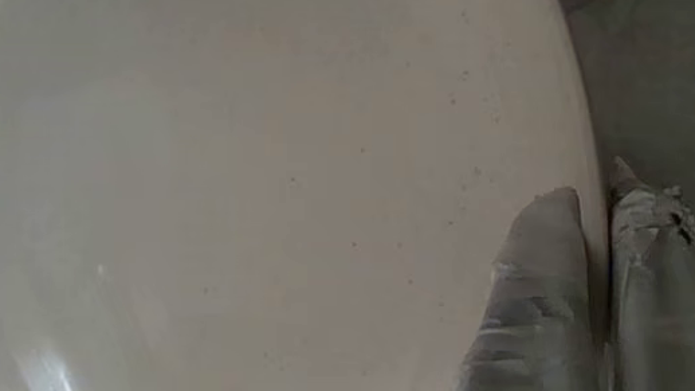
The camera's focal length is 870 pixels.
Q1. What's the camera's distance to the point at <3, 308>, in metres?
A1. ~0.218 meters

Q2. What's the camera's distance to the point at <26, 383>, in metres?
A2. ~0.217 meters

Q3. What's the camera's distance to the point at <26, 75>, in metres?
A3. ~0.209 meters

